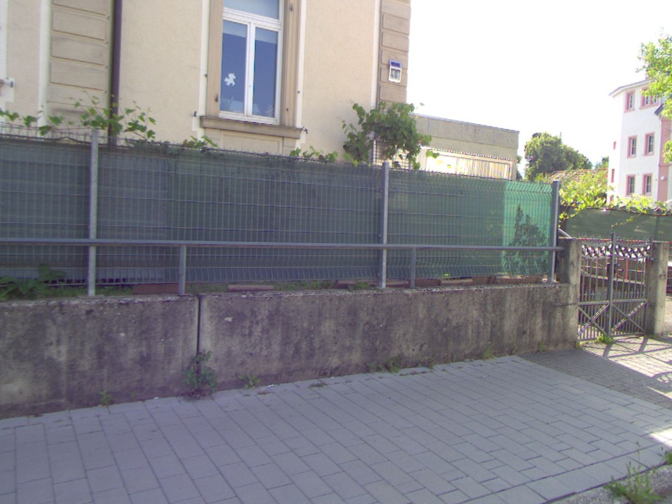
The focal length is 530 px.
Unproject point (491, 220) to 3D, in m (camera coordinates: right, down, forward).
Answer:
(1.69, -0.34, 5.82)

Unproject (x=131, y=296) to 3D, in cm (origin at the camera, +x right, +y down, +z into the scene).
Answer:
(-144, 30, 371)

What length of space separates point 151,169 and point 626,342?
224 inches

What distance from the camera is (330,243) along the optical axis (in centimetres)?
473

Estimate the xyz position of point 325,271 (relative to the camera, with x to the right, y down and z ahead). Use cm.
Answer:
(-10, 17, 482)

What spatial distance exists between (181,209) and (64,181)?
0.82 m

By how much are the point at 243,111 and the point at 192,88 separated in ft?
2.71

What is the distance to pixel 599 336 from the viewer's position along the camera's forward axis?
6.49 m

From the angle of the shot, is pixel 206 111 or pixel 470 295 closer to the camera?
pixel 470 295

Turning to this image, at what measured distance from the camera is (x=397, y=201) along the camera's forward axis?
511cm

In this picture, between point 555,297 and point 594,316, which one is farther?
point 594,316

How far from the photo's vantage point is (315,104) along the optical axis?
8.20 m

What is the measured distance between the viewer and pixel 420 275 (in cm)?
532

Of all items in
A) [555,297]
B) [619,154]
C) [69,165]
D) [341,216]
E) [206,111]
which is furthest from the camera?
[619,154]

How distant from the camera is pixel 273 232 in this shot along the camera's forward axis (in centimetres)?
446

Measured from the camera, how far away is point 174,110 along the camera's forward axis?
7112 millimetres

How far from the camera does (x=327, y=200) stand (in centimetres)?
475

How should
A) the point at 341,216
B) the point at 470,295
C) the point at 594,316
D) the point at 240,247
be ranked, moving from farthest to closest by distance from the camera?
the point at 594,316 > the point at 470,295 > the point at 341,216 > the point at 240,247

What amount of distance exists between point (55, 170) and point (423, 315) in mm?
3350

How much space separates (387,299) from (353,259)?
0.47m

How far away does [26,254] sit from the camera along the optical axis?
11.6ft

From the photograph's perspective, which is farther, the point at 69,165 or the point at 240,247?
the point at 240,247

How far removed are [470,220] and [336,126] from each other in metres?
3.51
